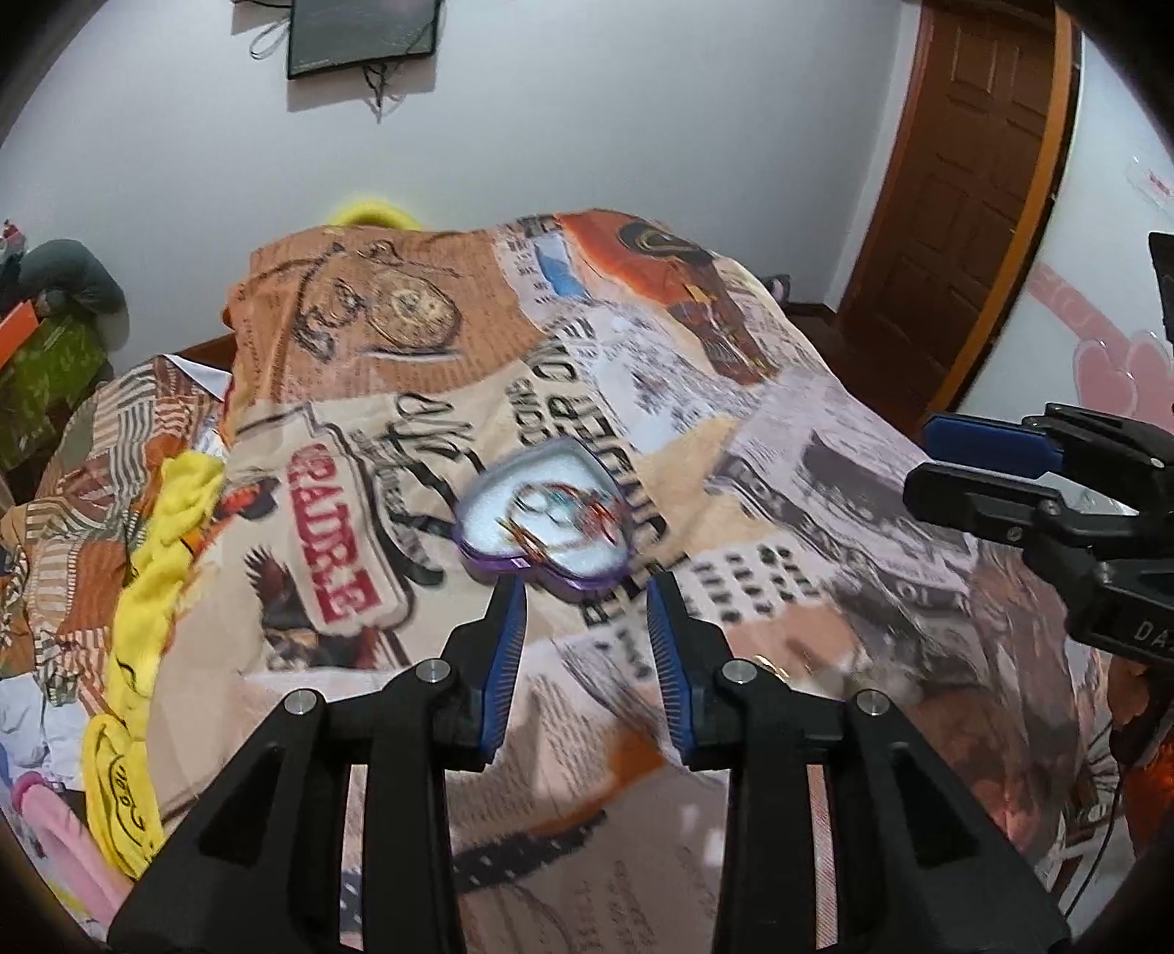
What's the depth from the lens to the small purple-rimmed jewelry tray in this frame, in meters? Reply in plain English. 0.256 m, roughly.
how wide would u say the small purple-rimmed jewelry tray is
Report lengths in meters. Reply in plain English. 0.098 m wide.
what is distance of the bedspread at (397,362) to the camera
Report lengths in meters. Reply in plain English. Around 0.449 m.
